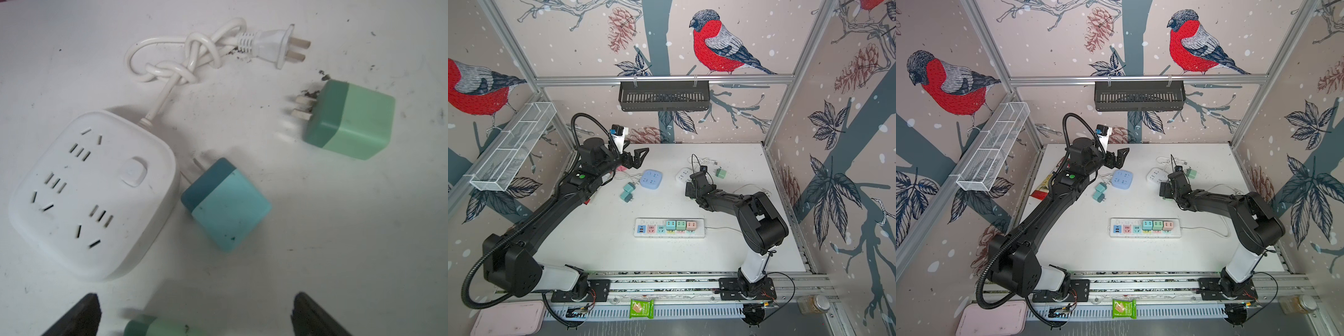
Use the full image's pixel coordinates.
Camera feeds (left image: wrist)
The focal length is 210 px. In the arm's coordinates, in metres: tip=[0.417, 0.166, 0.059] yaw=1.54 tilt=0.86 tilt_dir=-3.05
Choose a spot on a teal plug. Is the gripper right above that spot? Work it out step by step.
Teal plug: pixel (224, 204)
Going straight down, the gripper lands at: (204, 294)
Error right in the image ≈ 0.016 m
Error up in the image ≈ 0.049 m
Image right, in the arm's axes = (cos(yaw), sin(yaw)) = (cos(1.54), sin(1.54)) = (0.031, 1.000)
Image up, in the arm's axes = (-sin(yaw), cos(yaw)) = (-1.000, 0.031)
Move = error right × image right + error up × image up = 0.016 × (0.031, 1.000) + 0.049 × (-1.000, 0.031) = (-0.049, 0.018) m
Target = tip + move = (0.417, 0.166) + (-0.049, 0.018) = (0.368, 0.184) m
Length of the move = √((-0.049)² + 0.018²) = 0.052 m
Lined up (within 0.02 m)? 0.052 ≥ 0.02, so no
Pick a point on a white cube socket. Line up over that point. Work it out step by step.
White cube socket: pixel (92, 193)
Going straight down, the gripper lands at: (204, 294)
Error right in the image ≈ -0.069 m
Error up in the image ≈ 0.057 m
Image right, in the arm's axes = (cos(yaw), sin(yaw)) = (cos(1.54), sin(1.54)) = (0.031, 1.000)
Image up, in the arm's axes = (-sin(yaw), cos(yaw)) = (-1.000, 0.031)
Move = error right × image right + error up × image up = -0.069 × (0.031, 1.000) + 0.057 × (-1.000, 0.031) = (-0.059, -0.067) m
Target = tip + move = (0.417, 0.166) + (-0.059, -0.067) = (0.358, 0.099) m
Length of the move = √((-0.059)² + (-0.067)²) = 0.089 m
Already lined up (within 0.02 m)? 0.089 ≥ 0.02, so no
